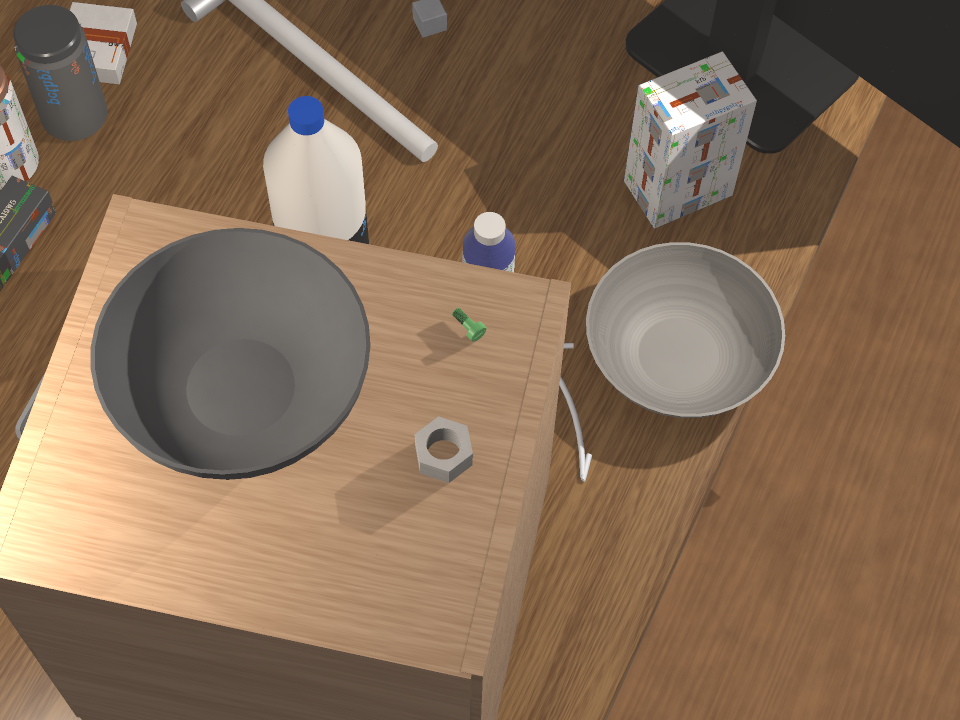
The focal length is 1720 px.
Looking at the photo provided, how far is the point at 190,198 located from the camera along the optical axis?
1.796 metres

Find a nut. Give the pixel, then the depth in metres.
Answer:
[438, 434], 1.248 metres

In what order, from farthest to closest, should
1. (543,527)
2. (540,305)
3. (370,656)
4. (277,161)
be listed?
1. (543,527)
2. (277,161)
3. (540,305)
4. (370,656)

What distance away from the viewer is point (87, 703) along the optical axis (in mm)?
1472

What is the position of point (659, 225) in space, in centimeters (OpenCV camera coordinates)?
(18.6, -13.9, 178.4)

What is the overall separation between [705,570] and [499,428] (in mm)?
1140

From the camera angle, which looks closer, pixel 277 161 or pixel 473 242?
pixel 277 161

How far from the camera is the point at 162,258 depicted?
1.257 meters

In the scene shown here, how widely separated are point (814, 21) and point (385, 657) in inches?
34.84

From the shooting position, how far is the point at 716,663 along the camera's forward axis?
2.279m

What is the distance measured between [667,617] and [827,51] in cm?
86.2

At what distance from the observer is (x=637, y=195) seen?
1791mm

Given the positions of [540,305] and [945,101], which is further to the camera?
[945,101]

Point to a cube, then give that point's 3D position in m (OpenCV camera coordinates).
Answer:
(429,17), at (-0.055, -0.373, 1.874)

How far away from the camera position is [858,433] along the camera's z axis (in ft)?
7.998

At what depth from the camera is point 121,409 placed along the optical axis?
122.4 cm

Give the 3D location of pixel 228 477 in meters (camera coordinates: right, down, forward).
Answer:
(-0.172, 0.080, 1.180)

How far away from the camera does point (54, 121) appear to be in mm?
1793

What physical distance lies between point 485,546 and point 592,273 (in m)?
0.594
